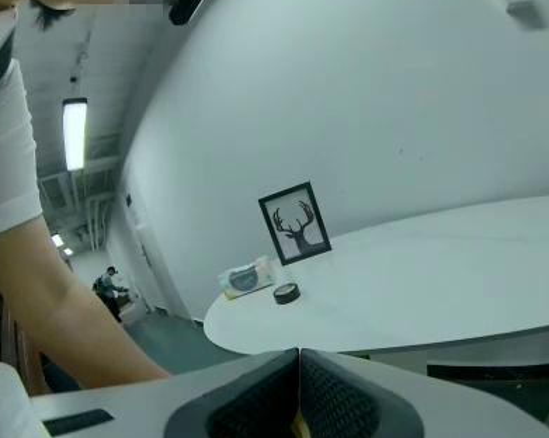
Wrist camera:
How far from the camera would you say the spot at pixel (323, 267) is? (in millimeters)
477 mm
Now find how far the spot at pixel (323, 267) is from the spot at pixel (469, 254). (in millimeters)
305 mm
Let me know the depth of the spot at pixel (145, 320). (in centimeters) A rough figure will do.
346 cm
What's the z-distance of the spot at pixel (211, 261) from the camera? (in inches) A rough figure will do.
63 in
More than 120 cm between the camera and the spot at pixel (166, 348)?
yes
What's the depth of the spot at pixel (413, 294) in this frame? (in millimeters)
232 mm
